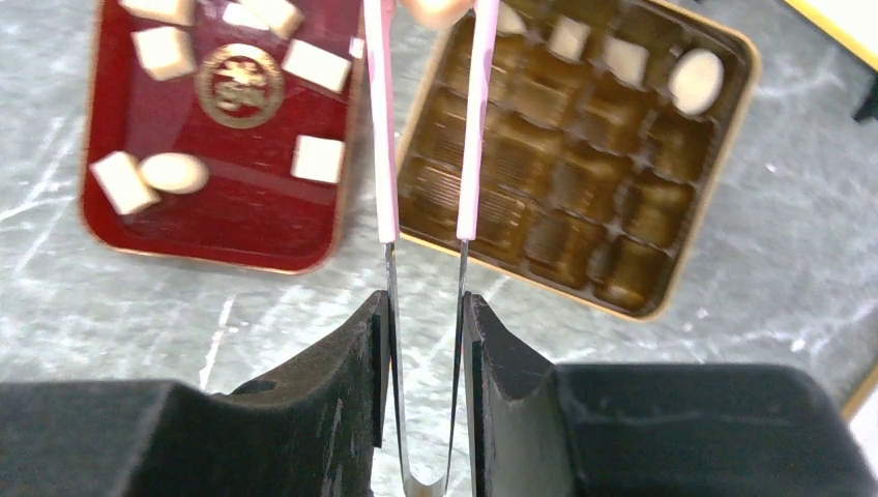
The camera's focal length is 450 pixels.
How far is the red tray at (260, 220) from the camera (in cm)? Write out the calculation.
Real span ≈ 16.4 cm
Opposite edges: (90, 113), (348, 138)
Span in the image = sqrt((348 - 90)^2 + (138 - 113)^2) = 259 px
Depth = focal length * real span / span in the image = 450 * 16.4 / 259 = 28.5 cm
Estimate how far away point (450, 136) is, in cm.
29.9
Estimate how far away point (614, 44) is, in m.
0.28
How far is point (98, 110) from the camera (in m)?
0.29
